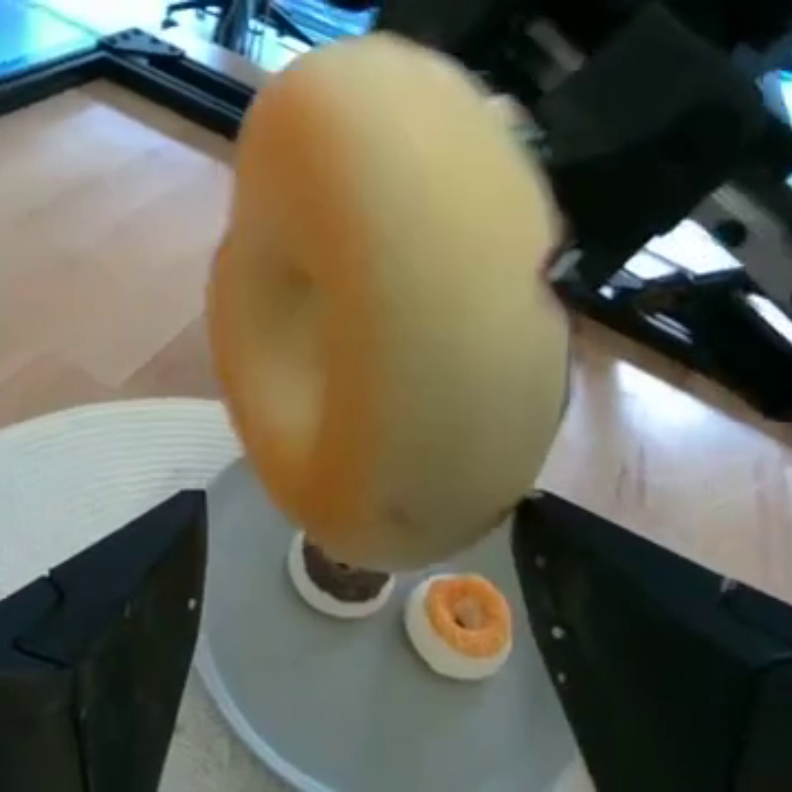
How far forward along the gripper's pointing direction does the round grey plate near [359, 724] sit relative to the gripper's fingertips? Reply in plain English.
0.136 m more.

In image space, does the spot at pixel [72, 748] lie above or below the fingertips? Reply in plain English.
The spot at pixel [72, 748] appears below the fingertips in the frame.

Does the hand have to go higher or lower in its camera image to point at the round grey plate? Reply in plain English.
Down, toward the round grey plate.

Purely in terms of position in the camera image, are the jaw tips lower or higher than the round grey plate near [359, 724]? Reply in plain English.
In the camera image, the jaw tips appear higher than the round grey plate near [359, 724].

